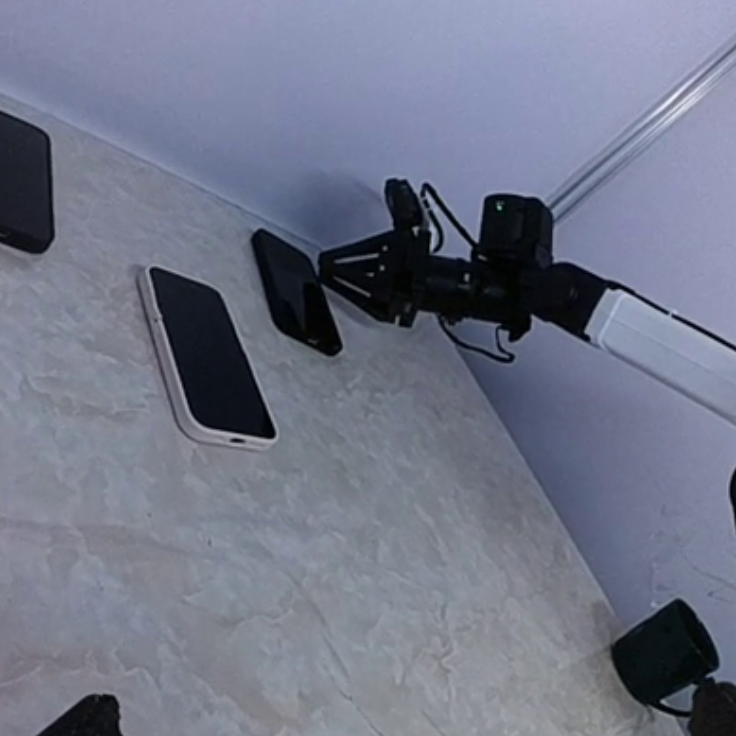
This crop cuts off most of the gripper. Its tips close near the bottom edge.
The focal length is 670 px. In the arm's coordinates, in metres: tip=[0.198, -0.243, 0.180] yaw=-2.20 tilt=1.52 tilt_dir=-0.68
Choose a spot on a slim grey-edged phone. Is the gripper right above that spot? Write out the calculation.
Slim grey-edged phone: at (218, 403)
Going straight down, the gripper lands: below the picture
Error right in the picture ≈ 0.000 m
Error up in the picture ≈ 0.298 m
Picture right, in the arm's axes = (cos(yaw), sin(yaw)) = (cos(-2.20), sin(-2.20)) = (-0.589, -0.808)
Picture up, in the arm's axes = (-sin(yaw), cos(yaw)) = (0.808, -0.589)
Move = error right × picture right + error up × picture up = 0.000 × (-0.589, -0.808) + 0.298 × (0.808, -0.589) = (0.241, -0.176) m
Target = tip + move = (0.198, -0.243) + (0.241, -0.176) = (0.439, -0.419) m
Distance to move = √(0.241² + (-0.176)²) = 0.298 m
Lined up (within 0.02 m)? 0.298 ≥ 0.02, so no
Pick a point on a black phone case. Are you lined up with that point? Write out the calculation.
Black phone case: at (12, 233)
Going straight down, the gripper lands: below the picture
Error right in the picture ≈ -0.172 m
Error up in the picture ≈ 0.302 m
Picture right, in the arm's axes = (cos(yaw), sin(yaw)) = (cos(-2.20), sin(-2.20)) = (-0.589, -0.808)
Picture up, in the arm's axes = (-sin(yaw), cos(yaw)) = (0.808, -0.589)
Move = error right × picture right + error up × picture up = -0.172 × (-0.589, -0.808) + 0.302 × (0.808, -0.589) = (0.345, -0.039) m
Target = tip + move = (0.198, -0.243) + (0.345, -0.039) = (0.543, -0.282) m
Distance to move = √(0.345² + (-0.039)²) = 0.347 m
Lined up (within 0.02 m)? 0.347 ≥ 0.02, so no
